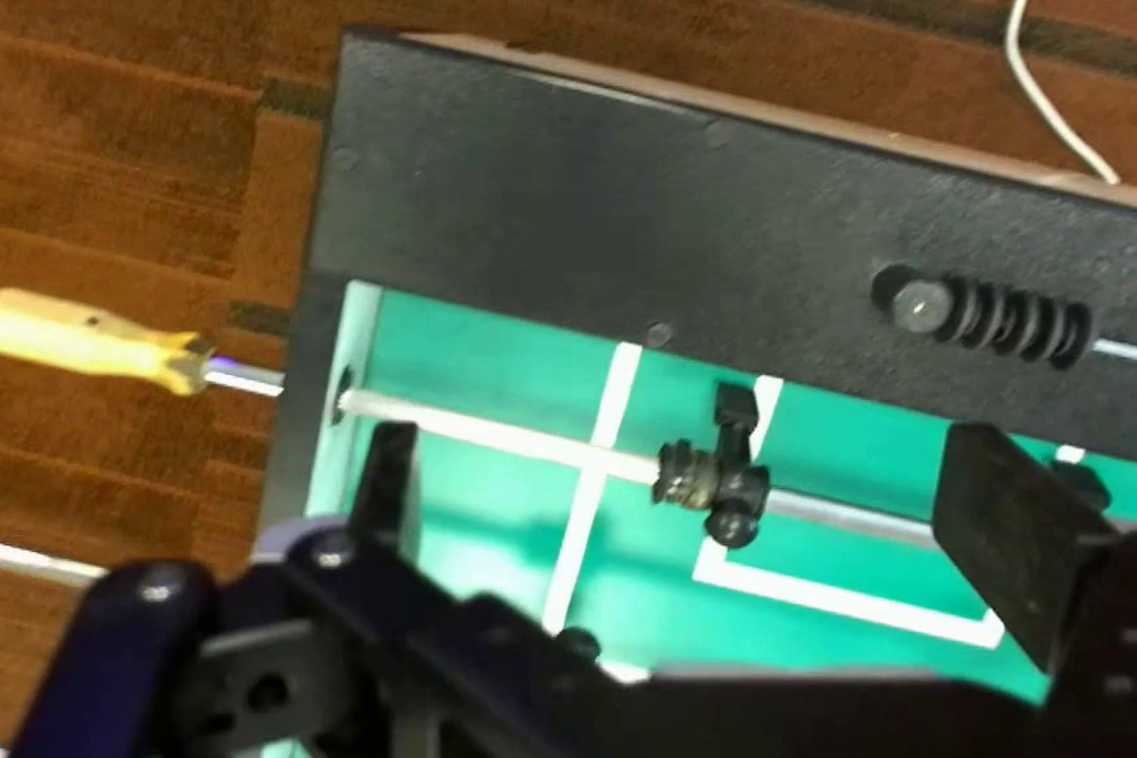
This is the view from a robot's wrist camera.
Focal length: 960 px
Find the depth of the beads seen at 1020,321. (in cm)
~44.2 cm

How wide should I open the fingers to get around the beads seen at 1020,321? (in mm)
~29 mm

